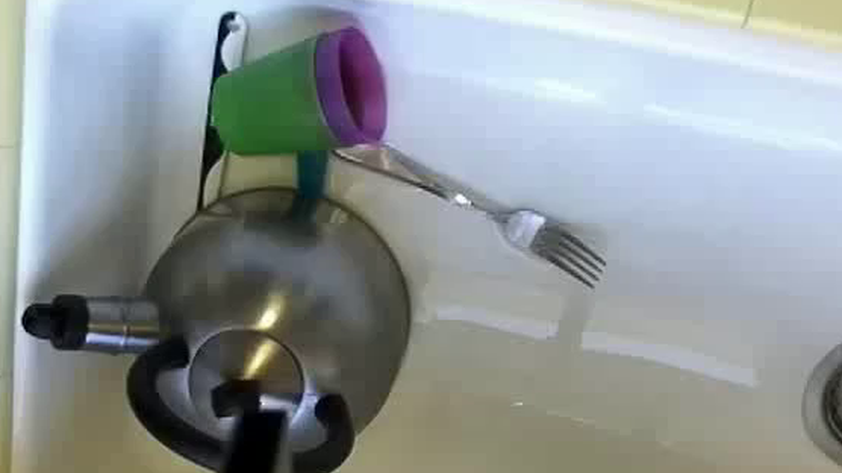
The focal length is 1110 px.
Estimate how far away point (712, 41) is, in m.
0.555
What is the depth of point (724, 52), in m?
0.558
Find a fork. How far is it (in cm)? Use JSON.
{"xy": [536, 235], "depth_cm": 78.0}
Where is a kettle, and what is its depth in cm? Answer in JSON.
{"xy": [267, 322], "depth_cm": 71.5}
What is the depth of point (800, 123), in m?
0.723
